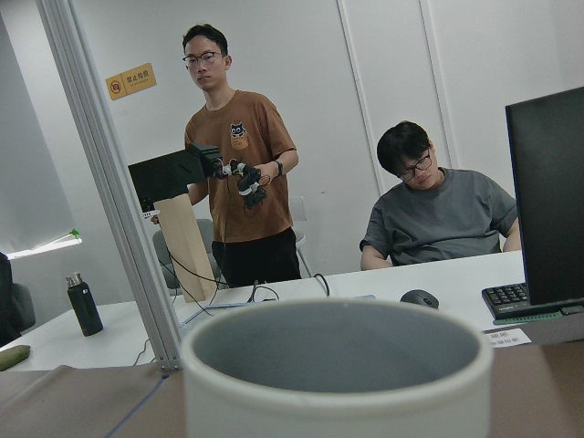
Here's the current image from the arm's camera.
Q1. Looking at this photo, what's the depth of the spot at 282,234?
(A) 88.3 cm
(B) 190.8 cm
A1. B

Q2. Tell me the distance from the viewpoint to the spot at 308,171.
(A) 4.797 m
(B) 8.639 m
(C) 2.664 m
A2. C

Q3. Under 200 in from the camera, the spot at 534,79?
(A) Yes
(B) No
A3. A

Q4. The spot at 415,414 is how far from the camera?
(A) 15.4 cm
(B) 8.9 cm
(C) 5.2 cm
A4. B

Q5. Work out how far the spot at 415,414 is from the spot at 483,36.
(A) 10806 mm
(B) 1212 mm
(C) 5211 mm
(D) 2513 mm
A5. D

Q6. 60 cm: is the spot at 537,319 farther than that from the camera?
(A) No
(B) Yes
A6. B

